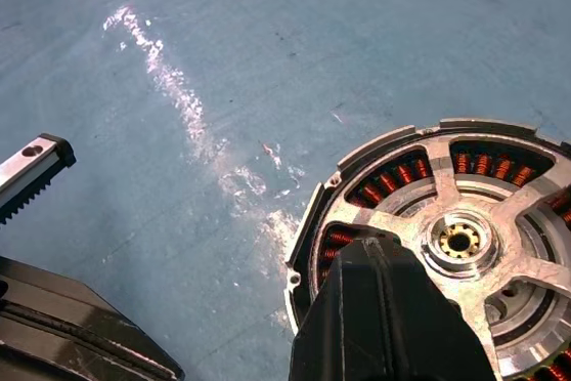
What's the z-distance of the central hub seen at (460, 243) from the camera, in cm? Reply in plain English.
Maybe 11.4cm.
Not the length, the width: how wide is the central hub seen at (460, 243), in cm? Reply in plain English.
Around 1.9cm across.
